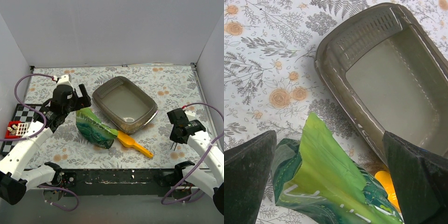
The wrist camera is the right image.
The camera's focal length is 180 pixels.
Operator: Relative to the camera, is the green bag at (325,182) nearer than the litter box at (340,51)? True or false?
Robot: true
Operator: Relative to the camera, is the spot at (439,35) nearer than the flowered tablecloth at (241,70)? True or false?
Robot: false
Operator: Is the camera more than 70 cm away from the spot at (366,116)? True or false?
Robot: false
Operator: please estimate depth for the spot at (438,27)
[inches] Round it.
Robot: 22 in
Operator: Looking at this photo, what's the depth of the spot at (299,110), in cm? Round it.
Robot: 37 cm
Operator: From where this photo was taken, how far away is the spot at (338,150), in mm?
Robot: 245 mm
